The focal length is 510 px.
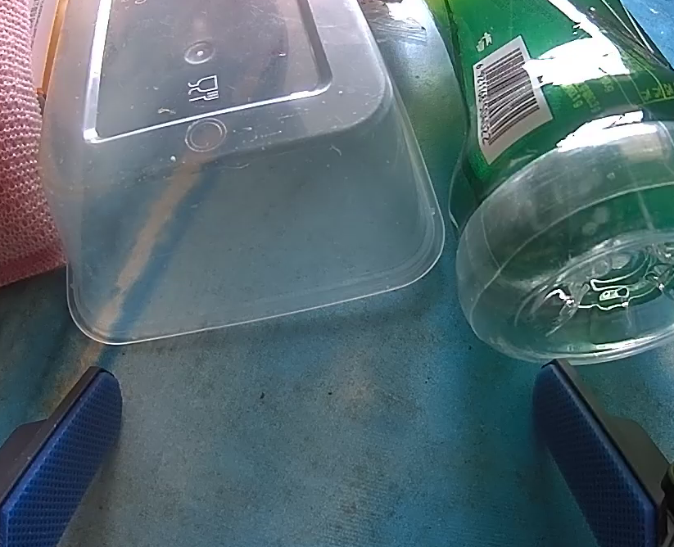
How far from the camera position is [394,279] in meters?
0.132

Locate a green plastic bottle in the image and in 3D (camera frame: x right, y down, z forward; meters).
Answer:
(585, 149), at (0.039, -0.019, 0.071)

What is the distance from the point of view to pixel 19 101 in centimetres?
11.9

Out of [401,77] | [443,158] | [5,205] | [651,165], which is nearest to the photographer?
[651,165]

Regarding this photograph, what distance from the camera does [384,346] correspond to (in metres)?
0.123

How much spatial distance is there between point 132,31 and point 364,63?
6.2cm

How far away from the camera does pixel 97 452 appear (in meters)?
0.095

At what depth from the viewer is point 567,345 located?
0.345ft

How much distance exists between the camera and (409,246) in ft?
0.442

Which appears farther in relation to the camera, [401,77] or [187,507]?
[401,77]

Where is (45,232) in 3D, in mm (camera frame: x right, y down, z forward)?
(-87, -11, 133)

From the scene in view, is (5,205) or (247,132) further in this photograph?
(5,205)

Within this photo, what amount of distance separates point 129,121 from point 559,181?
87mm

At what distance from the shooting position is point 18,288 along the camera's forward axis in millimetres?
137

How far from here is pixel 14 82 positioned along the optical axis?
0.117 meters

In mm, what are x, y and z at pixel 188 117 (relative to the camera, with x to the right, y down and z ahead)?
(-31, -33, 100)

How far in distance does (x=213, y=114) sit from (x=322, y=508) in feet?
0.288

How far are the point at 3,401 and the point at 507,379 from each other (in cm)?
13.6
